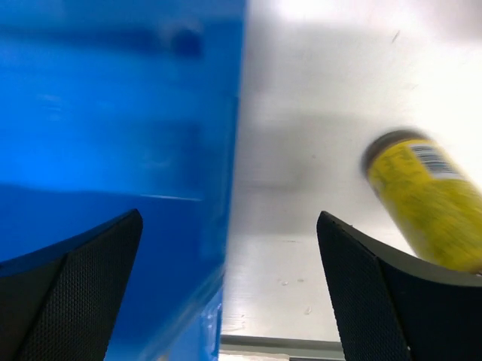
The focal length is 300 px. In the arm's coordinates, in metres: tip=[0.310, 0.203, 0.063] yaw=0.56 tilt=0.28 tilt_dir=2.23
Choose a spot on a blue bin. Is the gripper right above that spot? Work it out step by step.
Blue bin: pixel (119, 88)
Spot straight below the gripper: (234, 159)
Error right in the image ≈ -0.066 m
Error up in the image ≈ 0.047 m
Image right, in the arm's axes = (cos(yaw), sin(yaw)) = (cos(0.56), sin(0.56)) = (0.847, 0.531)
Image up, in the arm's axes = (-sin(yaw), cos(yaw)) = (-0.531, 0.847)
Move = error right × image right + error up × image up = -0.066 × (0.847, 0.531) + 0.047 × (-0.531, 0.847) = (-0.081, 0.005) m
Goal = tip + move = (0.310, 0.203) + (-0.081, 0.005) = (0.229, 0.208) m
Length of the move = √((-0.081)² + 0.005²) = 0.081 m
Lined up (within 0.02 m)? 0.081 ≥ 0.02, so no
